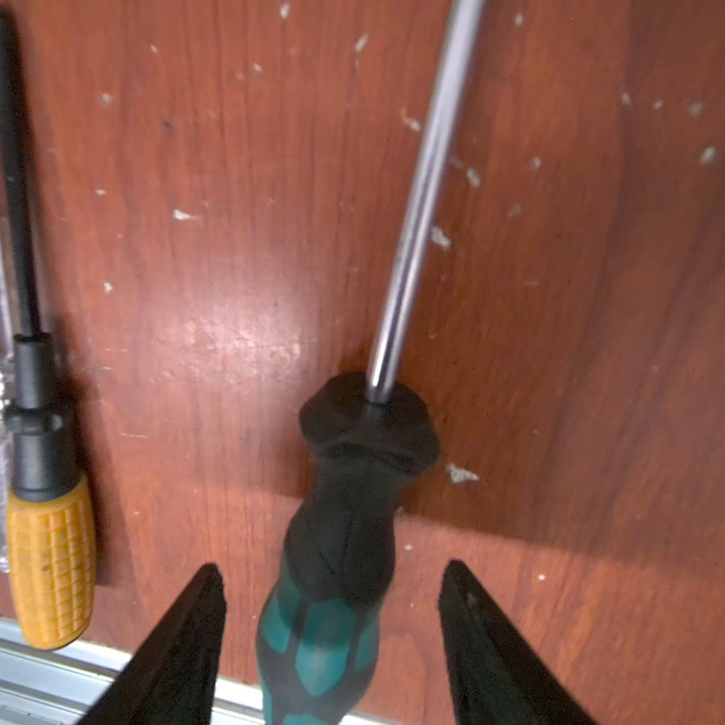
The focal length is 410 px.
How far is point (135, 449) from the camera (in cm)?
11.8
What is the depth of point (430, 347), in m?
0.091
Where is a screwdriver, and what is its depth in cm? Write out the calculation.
Pixel: (51, 515)
Opposite edges: (17, 37), (58, 647)
Span in pixels = sqrt((58 - 17)^2 + (647 - 37)^2) = 611 px
Physical span ≈ 15.6 cm
Depth = focal length * physical span / span in pixels = 410 * 15.6 / 611 = 10.5 cm
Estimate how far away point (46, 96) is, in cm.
8.5
